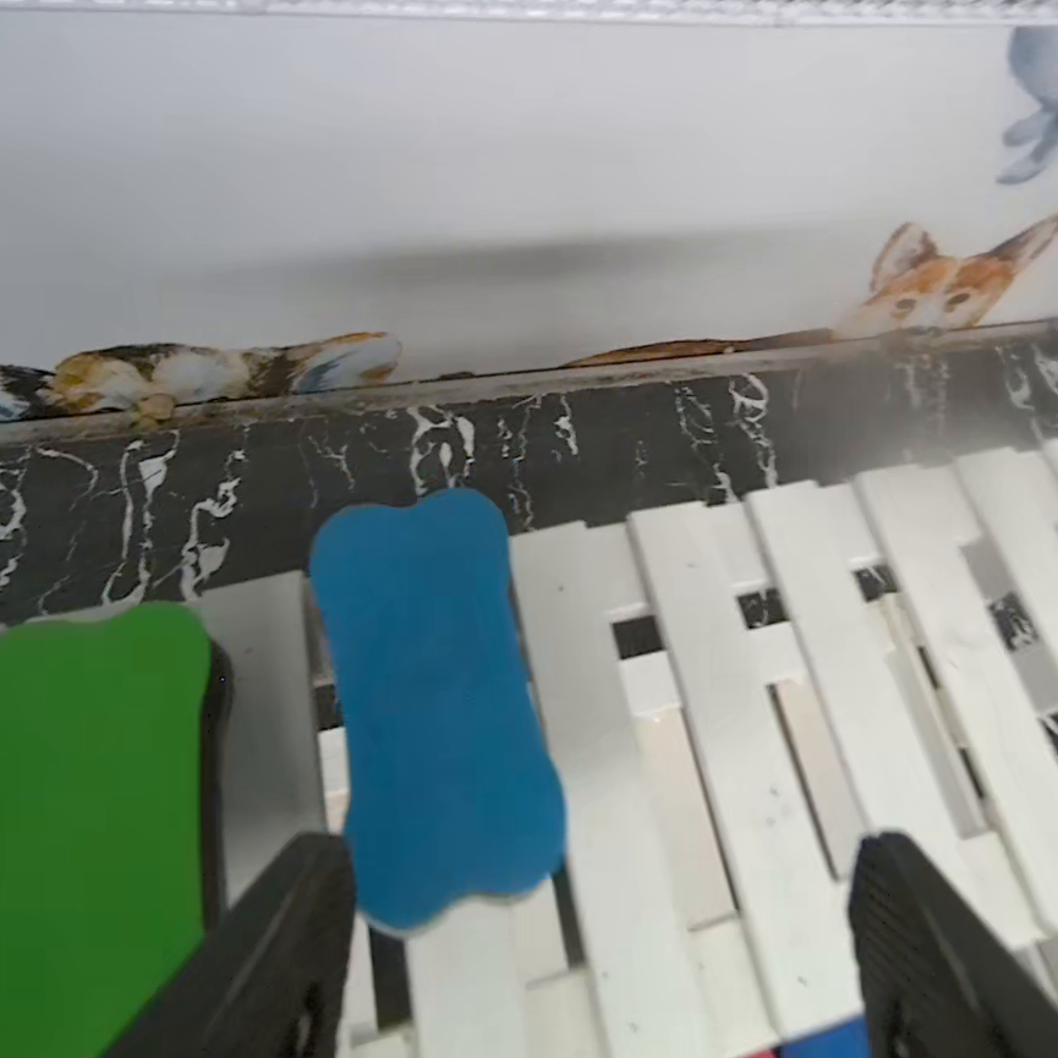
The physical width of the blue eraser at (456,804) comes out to 32 millimetres.
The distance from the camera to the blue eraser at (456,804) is 136 millimetres.
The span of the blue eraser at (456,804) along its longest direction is 68 millimetres.
